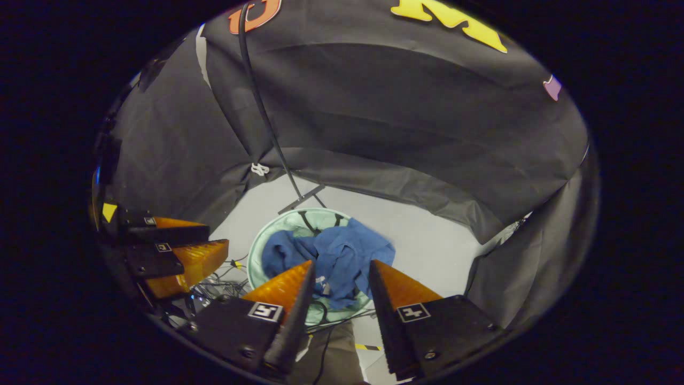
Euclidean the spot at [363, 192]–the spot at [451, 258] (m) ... 0.657
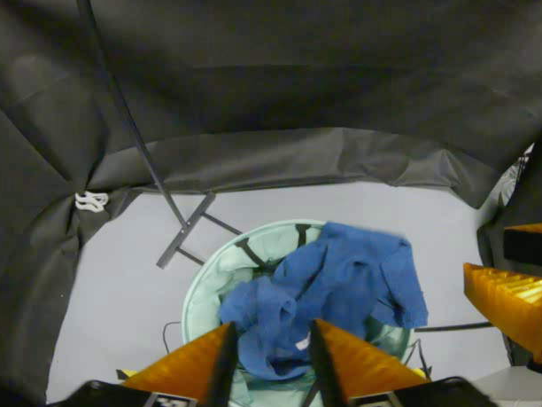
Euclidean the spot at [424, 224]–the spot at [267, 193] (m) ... 0.599
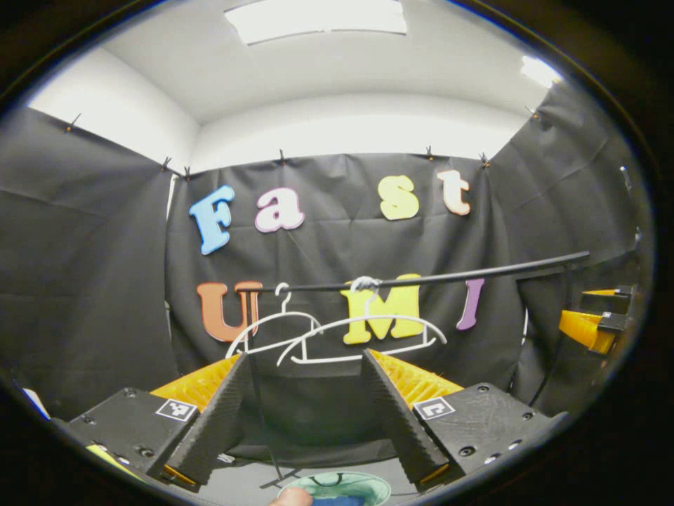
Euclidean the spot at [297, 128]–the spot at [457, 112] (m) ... 1.634
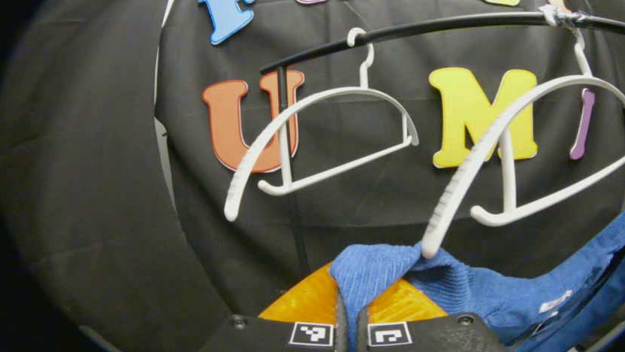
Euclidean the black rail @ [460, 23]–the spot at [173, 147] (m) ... 0.734
